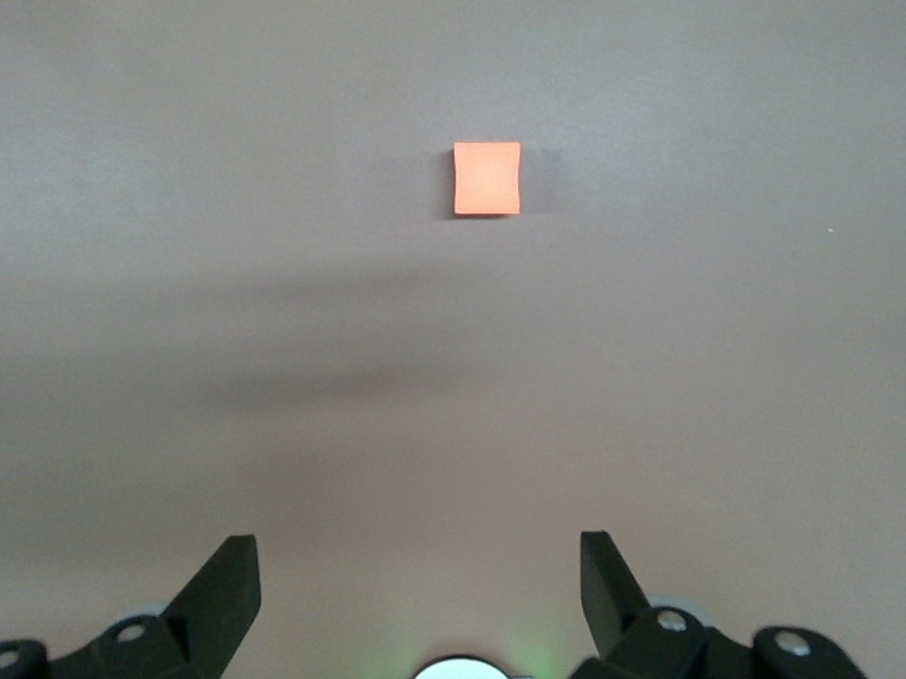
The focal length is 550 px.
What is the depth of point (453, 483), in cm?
62.8
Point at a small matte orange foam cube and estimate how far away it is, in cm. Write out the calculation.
Position in the image: (486, 163)
Endpoints: (487, 143), (487, 214)
Apparent size = 214 - 143 = 71 px
Real size ≈ 6.3 cm
Depth = focal length · real size / apparent size = 550 · 6.3 / 71 = 48.8 cm
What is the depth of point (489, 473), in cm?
62.4
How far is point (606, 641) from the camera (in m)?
0.126
